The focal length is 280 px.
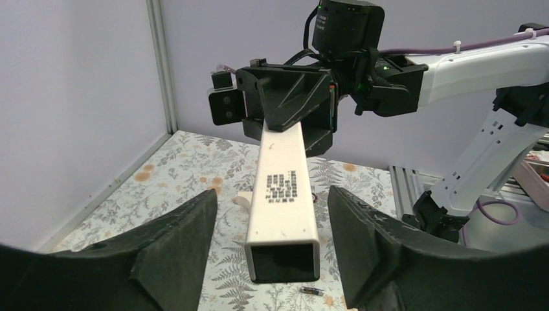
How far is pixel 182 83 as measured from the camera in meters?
0.879

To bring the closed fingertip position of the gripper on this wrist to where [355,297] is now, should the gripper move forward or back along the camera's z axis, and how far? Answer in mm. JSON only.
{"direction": "back", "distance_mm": 48}

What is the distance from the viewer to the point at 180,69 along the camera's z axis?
2.800 feet

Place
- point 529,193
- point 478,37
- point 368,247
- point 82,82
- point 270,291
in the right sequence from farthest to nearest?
point 529,193, point 478,37, point 82,82, point 270,291, point 368,247

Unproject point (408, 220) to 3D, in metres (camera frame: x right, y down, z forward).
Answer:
(0.316, 0.149, 0.662)

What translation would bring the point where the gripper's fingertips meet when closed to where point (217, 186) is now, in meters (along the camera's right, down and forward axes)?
(-0.154, 0.056, 0.596)

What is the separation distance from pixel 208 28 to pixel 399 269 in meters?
0.828

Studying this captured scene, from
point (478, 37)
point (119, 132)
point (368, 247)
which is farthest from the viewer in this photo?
point (119, 132)

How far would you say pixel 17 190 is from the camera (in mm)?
498

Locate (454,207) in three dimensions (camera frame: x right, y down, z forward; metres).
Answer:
(0.324, 0.089, 0.499)

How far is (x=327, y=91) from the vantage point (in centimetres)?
23.9

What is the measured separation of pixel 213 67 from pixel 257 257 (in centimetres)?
80.0

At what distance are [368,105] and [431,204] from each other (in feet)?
1.039

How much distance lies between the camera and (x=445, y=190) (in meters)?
0.511

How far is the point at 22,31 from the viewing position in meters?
0.459

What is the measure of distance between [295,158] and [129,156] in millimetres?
757

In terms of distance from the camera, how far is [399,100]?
0.329 metres

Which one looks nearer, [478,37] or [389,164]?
[478,37]

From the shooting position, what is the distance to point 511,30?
613 mm

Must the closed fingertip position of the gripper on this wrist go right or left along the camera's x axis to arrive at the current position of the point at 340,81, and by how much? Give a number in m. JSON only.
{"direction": "right", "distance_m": 0.076}

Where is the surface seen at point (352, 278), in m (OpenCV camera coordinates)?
(0.029, 0.045, 0.104)

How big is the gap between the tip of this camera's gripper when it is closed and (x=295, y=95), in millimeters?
115

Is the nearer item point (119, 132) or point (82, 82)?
point (82, 82)

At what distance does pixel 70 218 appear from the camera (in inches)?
24.33

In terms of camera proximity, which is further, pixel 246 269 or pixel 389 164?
pixel 389 164

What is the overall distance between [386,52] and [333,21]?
102 millimetres

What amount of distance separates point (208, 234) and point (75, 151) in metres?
0.621
